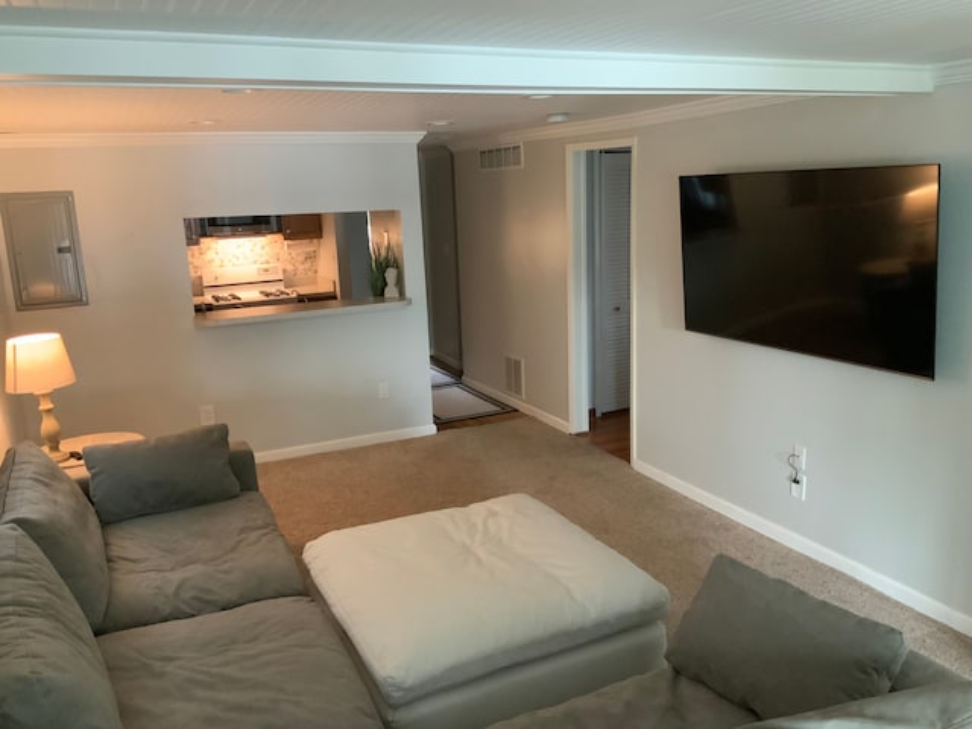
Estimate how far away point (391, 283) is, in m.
5.695
